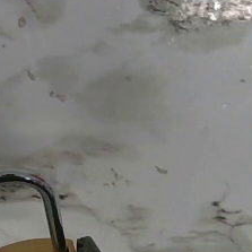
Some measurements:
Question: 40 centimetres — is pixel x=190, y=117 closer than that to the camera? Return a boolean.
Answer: true

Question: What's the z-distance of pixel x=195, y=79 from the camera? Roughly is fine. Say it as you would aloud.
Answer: sixteen centimetres

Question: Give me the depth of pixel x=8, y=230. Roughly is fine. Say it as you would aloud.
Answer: nineteen centimetres

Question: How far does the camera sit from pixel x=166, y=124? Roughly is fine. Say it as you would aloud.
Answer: seventeen centimetres

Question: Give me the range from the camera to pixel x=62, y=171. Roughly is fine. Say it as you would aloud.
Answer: seventeen centimetres

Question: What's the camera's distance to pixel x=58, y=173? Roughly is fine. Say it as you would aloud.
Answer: seventeen centimetres

